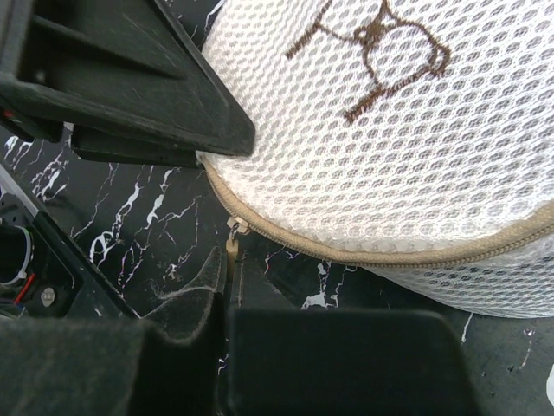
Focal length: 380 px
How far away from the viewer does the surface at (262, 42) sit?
15.3 cm.
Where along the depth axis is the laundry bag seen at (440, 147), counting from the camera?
11.4 cm.
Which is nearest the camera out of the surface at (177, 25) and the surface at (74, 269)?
The surface at (177, 25).
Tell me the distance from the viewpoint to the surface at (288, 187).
13.3 cm.
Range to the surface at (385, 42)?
13.0 cm.
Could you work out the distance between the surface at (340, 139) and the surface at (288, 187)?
2.4 cm.
